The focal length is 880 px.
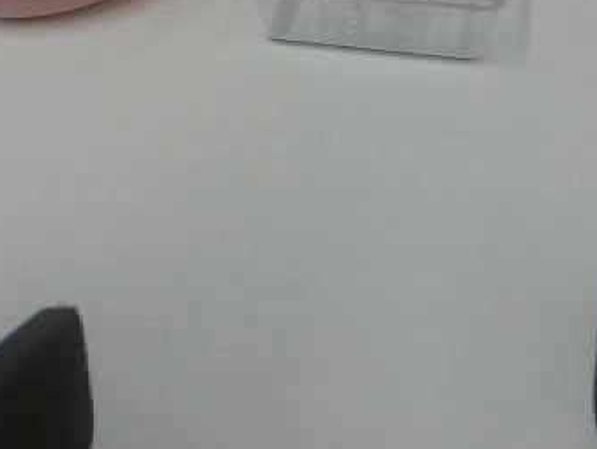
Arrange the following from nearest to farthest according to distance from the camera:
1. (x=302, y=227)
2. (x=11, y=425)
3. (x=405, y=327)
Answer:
(x=11, y=425) → (x=405, y=327) → (x=302, y=227)

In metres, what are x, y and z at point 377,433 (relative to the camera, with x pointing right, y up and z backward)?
(0.031, -0.080, -0.354)

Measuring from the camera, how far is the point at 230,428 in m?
0.360

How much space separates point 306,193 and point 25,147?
5.70 inches

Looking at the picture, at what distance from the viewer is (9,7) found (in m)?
0.475

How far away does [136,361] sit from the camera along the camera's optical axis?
38.0cm

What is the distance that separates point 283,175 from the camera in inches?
16.75

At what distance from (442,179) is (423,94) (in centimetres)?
5.4

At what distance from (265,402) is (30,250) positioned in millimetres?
133

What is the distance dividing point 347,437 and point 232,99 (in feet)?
0.606

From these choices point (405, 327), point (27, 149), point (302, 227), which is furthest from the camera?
point (27, 149)

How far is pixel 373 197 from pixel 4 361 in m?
0.322

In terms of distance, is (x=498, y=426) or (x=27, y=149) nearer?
(x=498, y=426)

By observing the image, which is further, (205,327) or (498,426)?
(205,327)

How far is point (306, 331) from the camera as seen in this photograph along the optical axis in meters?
0.380

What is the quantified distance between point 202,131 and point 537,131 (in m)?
0.167

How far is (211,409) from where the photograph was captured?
0.366m

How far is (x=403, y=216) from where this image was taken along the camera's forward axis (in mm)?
408

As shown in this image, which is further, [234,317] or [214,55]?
[214,55]

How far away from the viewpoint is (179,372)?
375 mm

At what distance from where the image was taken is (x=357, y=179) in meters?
0.421

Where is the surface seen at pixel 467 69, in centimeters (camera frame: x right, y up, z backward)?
(8.8, 8.1, -45.4)

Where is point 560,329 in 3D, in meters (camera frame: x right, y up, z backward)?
(0.109, -0.043, -0.371)
